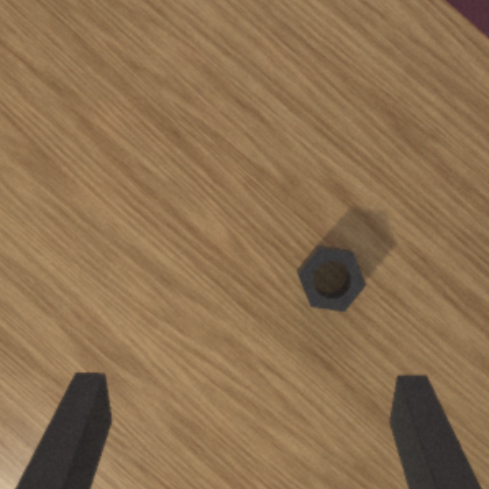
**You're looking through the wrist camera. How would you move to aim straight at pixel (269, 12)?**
Right by 1 centimetre; up by 7 centimetres

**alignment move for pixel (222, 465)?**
Left by 2 centimetres; down by 17 centimetres

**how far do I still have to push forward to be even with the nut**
14 centimetres

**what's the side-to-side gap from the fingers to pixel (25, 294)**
Left by 13 centimetres

